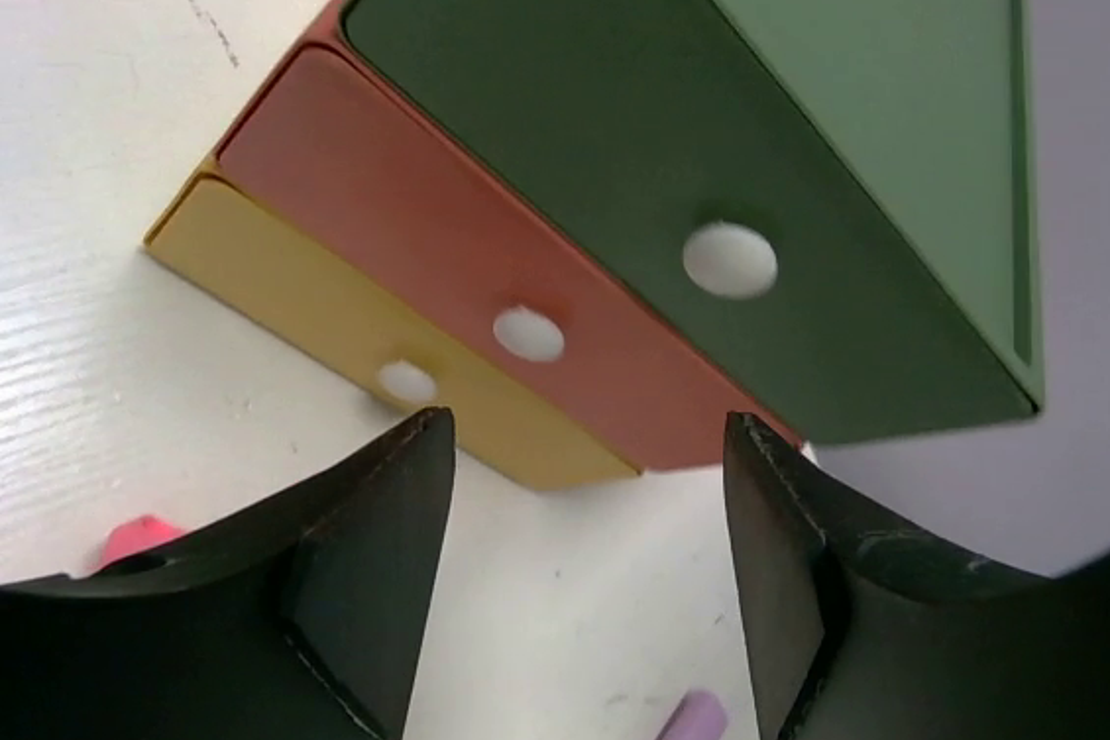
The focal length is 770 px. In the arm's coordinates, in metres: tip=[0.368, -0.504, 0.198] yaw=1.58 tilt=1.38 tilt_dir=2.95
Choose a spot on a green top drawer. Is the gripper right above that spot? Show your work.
Green top drawer: at (535, 18)
Where the gripper would land: (233, 530)
Gap right in the picture ~ -0.032 m (measured in the arm's xy plane; from this camera angle, the point appears right of the landing spot)
Gap up in the picture ~ 0.069 m
Picture right, in the arm's axes = (cos(yaw), sin(yaw)) = (cos(1.58), sin(1.58)) = (-0.009, 1.000)
Picture up, in the arm's axes = (-sin(yaw), cos(yaw)) = (-1.000, -0.009)
Move = gap right * picture right + gap up * picture up = -0.032 * (-0.009, 1.000) + 0.069 * (-1.000, -0.009) = (-0.069, -0.033) m
New position = tip + move = (0.368, -0.504) + (-0.069, -0.033) = (0.299, -0.537) m
Distance to move = sqrt((-0.069)**2 + (-0.033)**2) = 0.076 m
Lined up (within 0.02 m)? 0.076 >= 0.02, so no
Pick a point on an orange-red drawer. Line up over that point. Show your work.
Orange-red drawer: at (329, 148)
Where the gripper would land: (233, 530)
Gap right in the picture ~ -0.037 m (measured in the arm's xy plane; from this camera angle, the point appears right of the landing spot)
Gap up in the picture ~ 0.075 m
Picture right, in the arm's axes = (cos(yaw), sin(yaw)) = (cos(1.58), sin(1.58)) = (-0.009, 1.000)
Picture up, in the arm's axes = (-sin(yaw), cos(yaw)) = (-1.000, -0.009)
Move = gap right * picture right + gap up * picture up = -0.037 * (-0.009, 1.000) + 0.075 * (-1.000, -0.009) = (-0.075, -0.038) m
New position = tip + move = (0.368, -0.504) + (-0.075, -0.038) = (0.293, -0.542) m
Distance to move = sqrt((-0.075)**2 + (-0.038)**2) = 0.084 m
Lined up before moving (within 0.02 m)? 0.084 >= 0.02, so no
